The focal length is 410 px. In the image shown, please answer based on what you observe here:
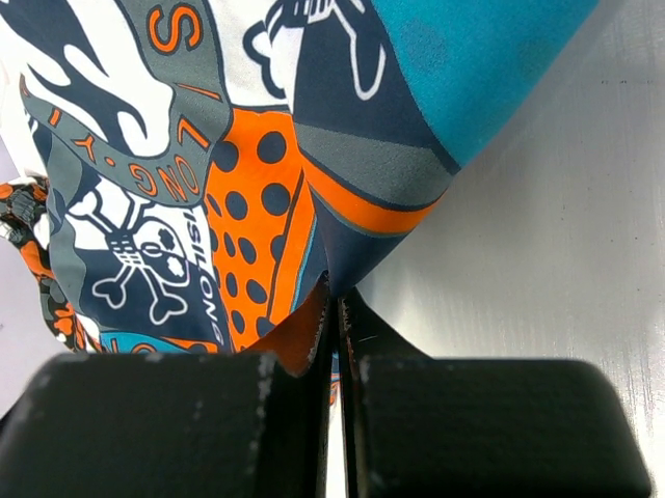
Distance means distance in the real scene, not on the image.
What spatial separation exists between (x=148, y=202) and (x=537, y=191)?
0.205 m

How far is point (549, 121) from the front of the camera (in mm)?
107

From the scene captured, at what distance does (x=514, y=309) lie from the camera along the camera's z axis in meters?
0.135

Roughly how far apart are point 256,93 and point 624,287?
132 millimetres

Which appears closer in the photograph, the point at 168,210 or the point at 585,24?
the point at 585,24

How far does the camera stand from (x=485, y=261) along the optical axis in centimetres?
13.6

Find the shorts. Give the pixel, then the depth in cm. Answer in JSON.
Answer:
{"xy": [208, 187], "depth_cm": 18.7}

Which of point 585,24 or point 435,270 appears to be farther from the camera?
point 435,270

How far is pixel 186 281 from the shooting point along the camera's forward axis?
0.253 metres

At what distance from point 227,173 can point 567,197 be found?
0.128 m

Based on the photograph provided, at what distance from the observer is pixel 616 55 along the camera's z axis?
3.66 inches

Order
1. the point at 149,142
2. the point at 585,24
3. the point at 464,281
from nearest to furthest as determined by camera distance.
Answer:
the point at 585,24
the point at 464,281
the point at 149,142

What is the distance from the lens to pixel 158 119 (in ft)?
0.605

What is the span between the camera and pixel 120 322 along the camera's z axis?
28.0 centimetres

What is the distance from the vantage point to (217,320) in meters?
0.241

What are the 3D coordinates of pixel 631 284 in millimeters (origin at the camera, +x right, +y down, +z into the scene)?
(81, 11, 108)

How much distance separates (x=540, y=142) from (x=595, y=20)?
1.18 inches

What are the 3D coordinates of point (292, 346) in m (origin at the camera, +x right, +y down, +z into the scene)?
(-0.009, 0.021, 0.084)
